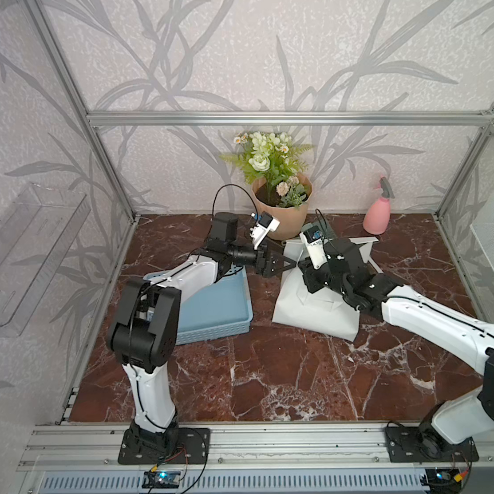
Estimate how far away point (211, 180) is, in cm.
117.0
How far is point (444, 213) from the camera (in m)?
1.243
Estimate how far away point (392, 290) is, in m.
0.592
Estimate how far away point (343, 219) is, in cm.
122.2
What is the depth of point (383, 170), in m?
1.143
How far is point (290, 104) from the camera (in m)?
0.959
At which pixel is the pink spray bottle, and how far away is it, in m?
(377, 221), 1.146 m
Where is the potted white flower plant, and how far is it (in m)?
(273, 163), 0.943 m
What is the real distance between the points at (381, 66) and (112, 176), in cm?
89.9
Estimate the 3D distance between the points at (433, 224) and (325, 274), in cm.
70.8
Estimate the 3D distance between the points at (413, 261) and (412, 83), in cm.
54.8
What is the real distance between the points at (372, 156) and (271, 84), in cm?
41.9
